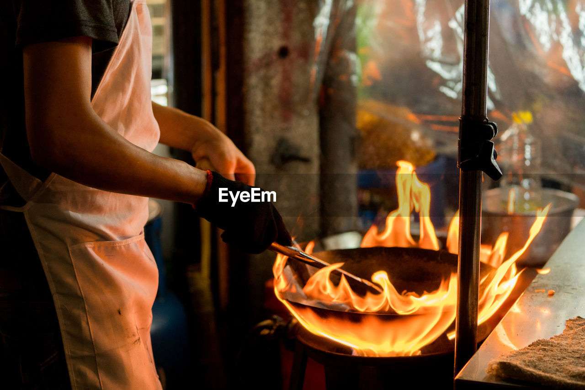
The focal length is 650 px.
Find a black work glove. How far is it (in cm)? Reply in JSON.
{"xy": [242, 216], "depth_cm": 101.9}
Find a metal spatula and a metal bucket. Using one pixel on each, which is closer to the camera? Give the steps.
Metal spatula: at (317, 263), depth ≈ 115.3 cm
Metal bucket: at (524, 222), depth ≈ 166.0 cm
Depths: 115.3 < 166.0
Answer: metal spatula
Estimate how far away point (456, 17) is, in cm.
213.9
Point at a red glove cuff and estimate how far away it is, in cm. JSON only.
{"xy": [207, 187], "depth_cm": 101.5}
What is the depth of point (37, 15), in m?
0.897
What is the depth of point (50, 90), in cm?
90.3
